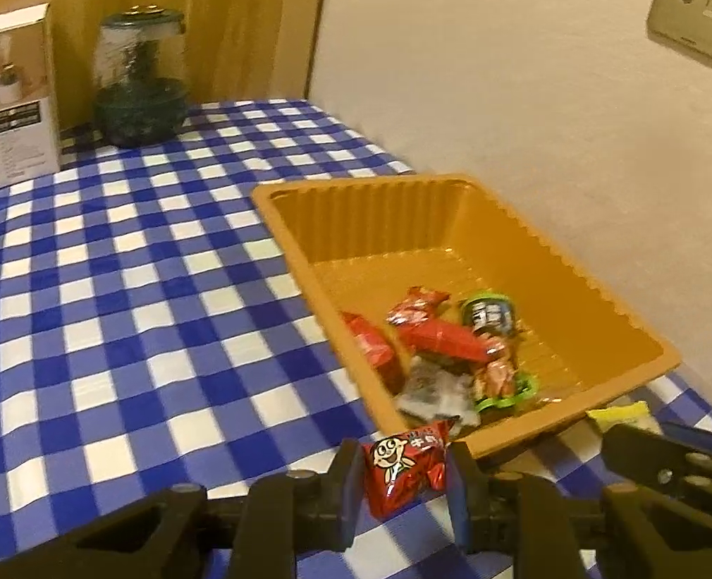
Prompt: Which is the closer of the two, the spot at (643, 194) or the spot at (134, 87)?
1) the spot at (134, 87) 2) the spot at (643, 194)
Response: 2

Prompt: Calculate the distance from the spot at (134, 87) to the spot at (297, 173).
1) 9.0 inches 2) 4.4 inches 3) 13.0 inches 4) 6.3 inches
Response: 1

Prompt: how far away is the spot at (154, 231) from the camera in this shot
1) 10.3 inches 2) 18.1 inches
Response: 2

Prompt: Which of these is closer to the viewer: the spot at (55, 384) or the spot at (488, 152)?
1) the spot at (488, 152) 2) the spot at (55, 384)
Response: 2

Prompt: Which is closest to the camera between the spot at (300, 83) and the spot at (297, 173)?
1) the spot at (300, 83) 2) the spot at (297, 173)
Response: 2

